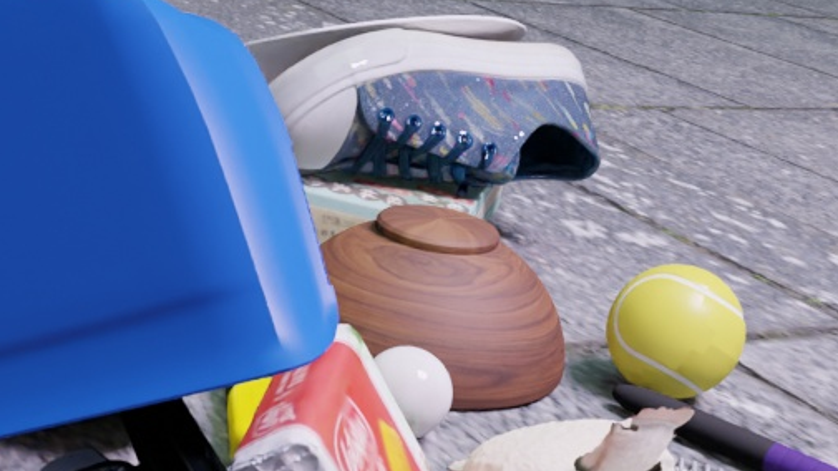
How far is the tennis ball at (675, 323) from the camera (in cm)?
73.8
